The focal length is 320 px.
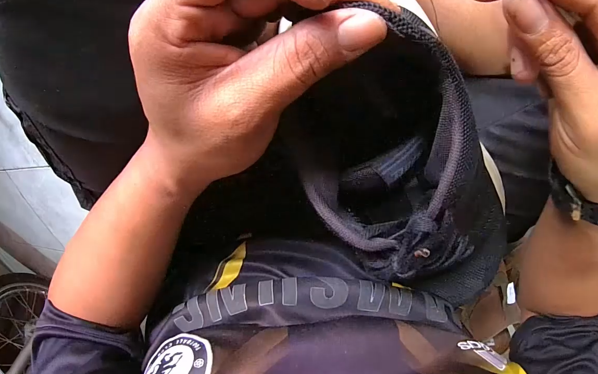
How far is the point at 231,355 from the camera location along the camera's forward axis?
158 millimetres

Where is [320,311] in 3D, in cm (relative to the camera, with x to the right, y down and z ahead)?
(1.3, 8.7, 21.3)

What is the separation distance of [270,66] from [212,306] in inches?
7.09

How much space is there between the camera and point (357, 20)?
10.1cm

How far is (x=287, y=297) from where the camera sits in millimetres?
212

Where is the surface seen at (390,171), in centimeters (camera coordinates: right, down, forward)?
(5.0, -0.8, 17.1)

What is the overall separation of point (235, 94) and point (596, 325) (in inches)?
13.94

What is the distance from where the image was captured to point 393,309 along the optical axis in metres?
0.220

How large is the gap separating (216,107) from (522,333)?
1.093 feet

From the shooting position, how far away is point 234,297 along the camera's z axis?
218 mm

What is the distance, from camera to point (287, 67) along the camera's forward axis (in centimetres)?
10.9

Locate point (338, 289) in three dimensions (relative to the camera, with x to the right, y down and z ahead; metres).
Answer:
(0.027, 0.074, 0.220)

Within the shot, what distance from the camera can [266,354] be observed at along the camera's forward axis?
6.11 inches

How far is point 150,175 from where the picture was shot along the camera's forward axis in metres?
0.157

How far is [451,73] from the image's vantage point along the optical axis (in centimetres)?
12.1
